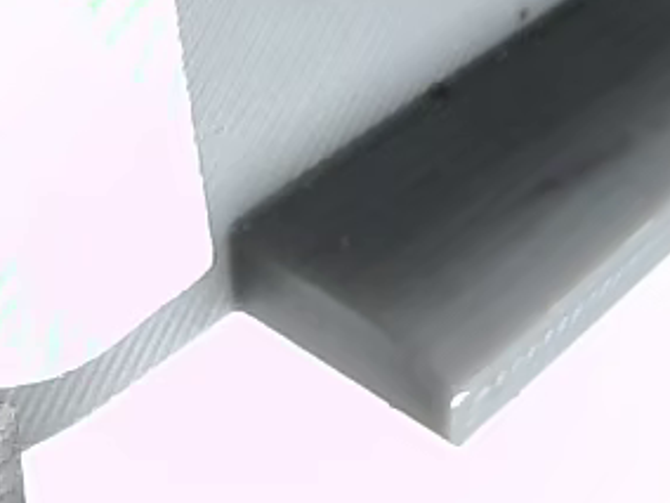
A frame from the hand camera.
How far is point column 416, row 48 from me, looking through this camera (centimetres)? Round it.
13 centimetres

Which is closest to the camera between point column 517, row 157 and point column 128, row 452?
Point column 517, row 157

Hey, which is nearer the camera, point column 638, row 343 or point column 432, row 145?
Point column 432, row 145

what is distance of point column 520, row 310 to the camera
In centimetres, please. Round it.
12 centimetres

How far is point column 638, row 343 to point column 496, row 390 (centimetres)? Round it.
23 centimetres

What distance is point column 496, row 390 from the camera at (centimetres)? Round it.
12 centimetres

distance point column 128, row 452 and point column 520, row 310
In centimetres, please. Round it.
11 centimetres

